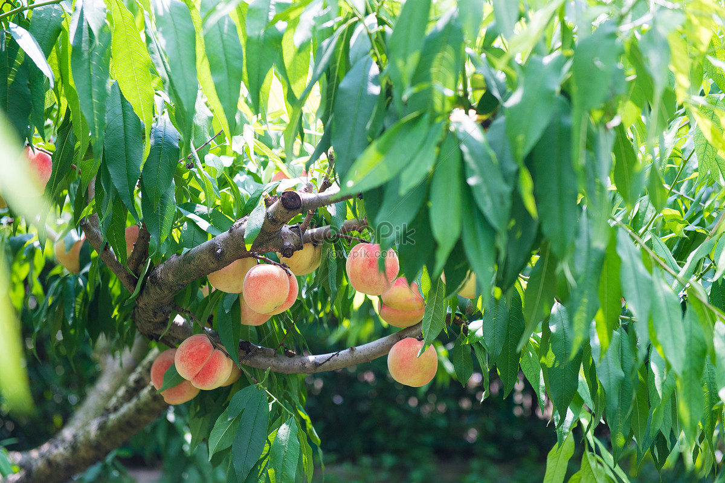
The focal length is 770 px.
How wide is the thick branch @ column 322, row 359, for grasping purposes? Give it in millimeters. 28 mm
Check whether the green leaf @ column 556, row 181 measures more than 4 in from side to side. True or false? false
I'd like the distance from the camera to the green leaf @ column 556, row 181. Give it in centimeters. 66.8 cm
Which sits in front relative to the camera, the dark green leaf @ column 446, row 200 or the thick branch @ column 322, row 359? the dark green leaf
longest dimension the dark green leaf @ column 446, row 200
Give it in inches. 4.7 in
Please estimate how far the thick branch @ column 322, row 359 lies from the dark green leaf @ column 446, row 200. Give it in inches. 25.4 in
